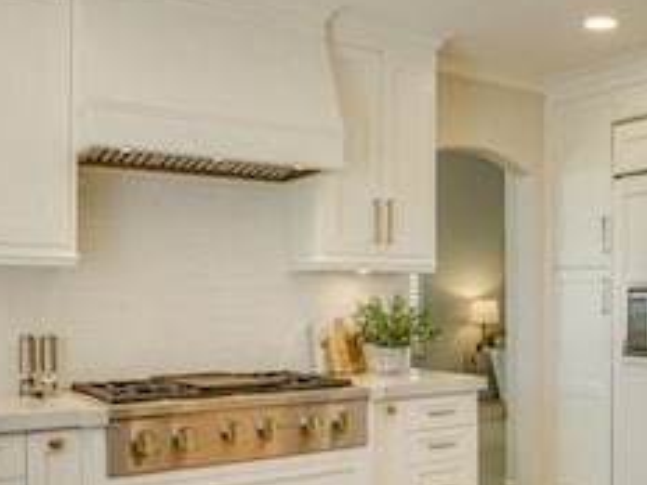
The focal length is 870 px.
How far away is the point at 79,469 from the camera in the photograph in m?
3.00

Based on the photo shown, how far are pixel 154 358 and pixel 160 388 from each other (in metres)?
0.41

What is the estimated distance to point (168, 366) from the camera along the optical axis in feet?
12.4

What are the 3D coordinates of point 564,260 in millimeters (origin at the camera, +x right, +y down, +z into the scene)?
(1326, 95, 4647)

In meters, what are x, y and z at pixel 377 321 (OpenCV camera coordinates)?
(0.25, 0.35, 3.87)

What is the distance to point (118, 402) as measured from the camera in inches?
122

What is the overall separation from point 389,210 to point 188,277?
898 millimetres

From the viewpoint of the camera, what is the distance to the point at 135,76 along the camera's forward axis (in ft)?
11.2

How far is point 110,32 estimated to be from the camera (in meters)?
3.42

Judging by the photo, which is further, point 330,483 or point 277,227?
point 277,227

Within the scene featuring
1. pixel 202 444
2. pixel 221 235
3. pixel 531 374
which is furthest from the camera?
pixel 531 374

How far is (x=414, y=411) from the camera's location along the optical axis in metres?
3.63

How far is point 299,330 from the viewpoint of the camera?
4.07 m

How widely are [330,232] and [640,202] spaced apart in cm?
158

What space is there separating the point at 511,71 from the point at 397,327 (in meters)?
1.67

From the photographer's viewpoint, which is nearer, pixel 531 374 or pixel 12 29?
pixel 12 29

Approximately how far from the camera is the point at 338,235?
3.86 metres

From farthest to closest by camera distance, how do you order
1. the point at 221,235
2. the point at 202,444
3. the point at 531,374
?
1. the point at 531,374
2. the point at 221,235
3. the point at 202,444

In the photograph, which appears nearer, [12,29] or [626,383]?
[12,29]

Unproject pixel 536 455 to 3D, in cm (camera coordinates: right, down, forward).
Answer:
(118, 119, 466)

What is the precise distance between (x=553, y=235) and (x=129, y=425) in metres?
2.63

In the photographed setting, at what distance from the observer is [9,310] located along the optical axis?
11.6ft

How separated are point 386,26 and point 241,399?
1.78 meters
